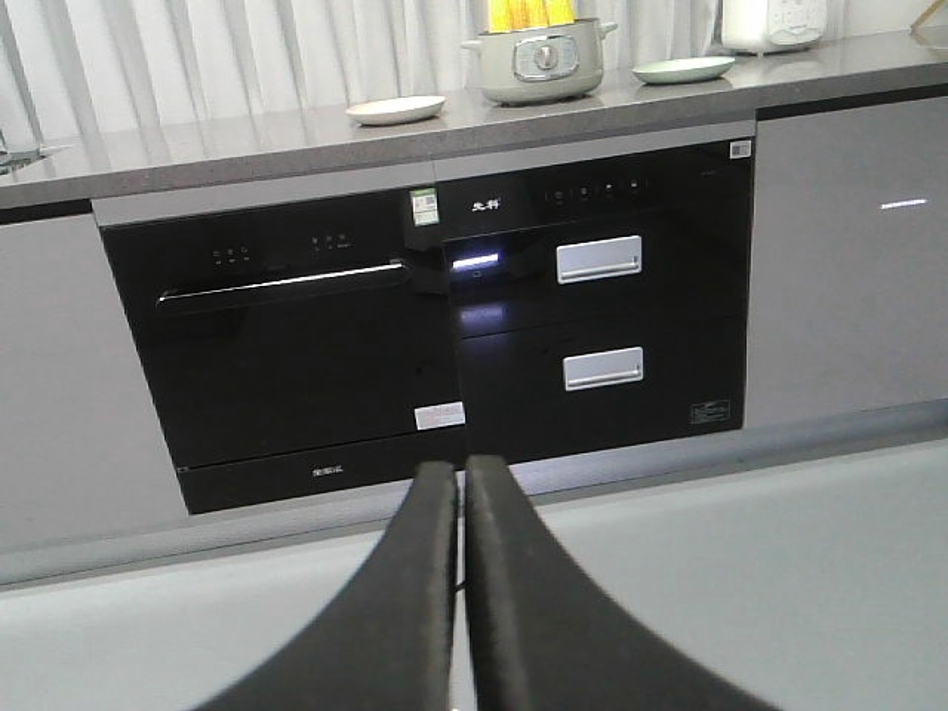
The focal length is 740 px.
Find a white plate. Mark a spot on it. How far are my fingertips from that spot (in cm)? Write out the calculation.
Where the fingertips would meet: at (458, 512), depth ≈ 12.0 cm
White plate: at (403, 111), depth ≈ 135.6 cm
Forward = object depth - fingertip depth = 135.6 - 12.0 = 123.6 cm
Right of the fingertips ≈ -9.8 cm
Down from the fingertips ≈ -42.2 cm
Distance = √(forward² + right² + down²) = √(123.6² + (-9.8)² + (-42.2)²) = 131.0 cm
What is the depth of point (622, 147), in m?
1.319
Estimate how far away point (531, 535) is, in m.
0.094
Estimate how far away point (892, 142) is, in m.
1.363
